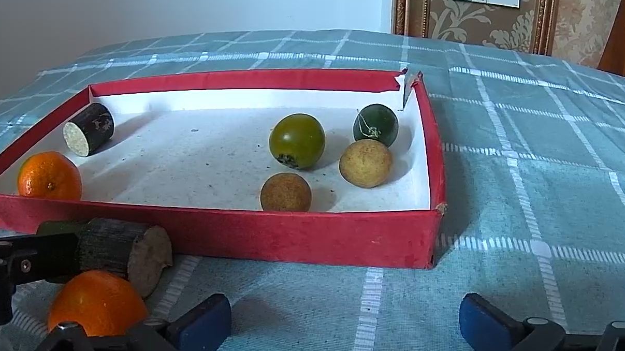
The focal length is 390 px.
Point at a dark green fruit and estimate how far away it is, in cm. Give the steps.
Location: (296, 141)
Opposite edges: (273, 128), (322, 152)
Span in the image = √((322 − 273)² + (152 − 128)²) = 55 px
Real span ≈ 3.4 cm
Depth = focal length × real span / span in the image = 390 × 3.4 / 55 = 24.1 cm
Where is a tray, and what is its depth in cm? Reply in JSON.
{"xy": [187, 162], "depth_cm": 25.4}
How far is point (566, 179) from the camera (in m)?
0.249
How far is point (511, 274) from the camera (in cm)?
17.7
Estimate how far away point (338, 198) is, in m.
0.224
